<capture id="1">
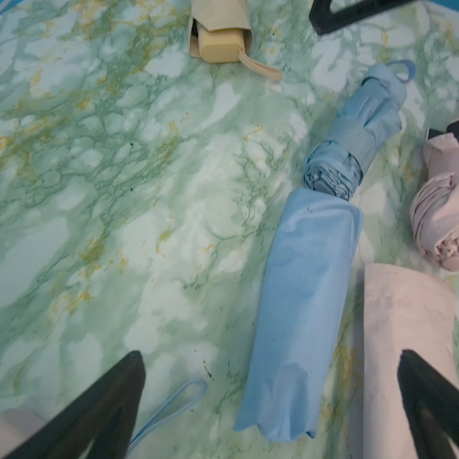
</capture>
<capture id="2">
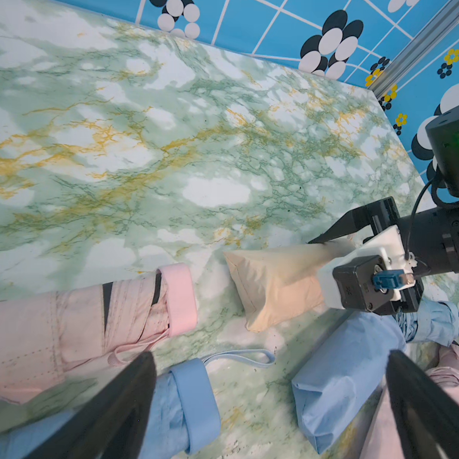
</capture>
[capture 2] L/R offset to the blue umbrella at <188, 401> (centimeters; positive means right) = -5.6
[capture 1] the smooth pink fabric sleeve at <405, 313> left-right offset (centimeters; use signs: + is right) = 10.4
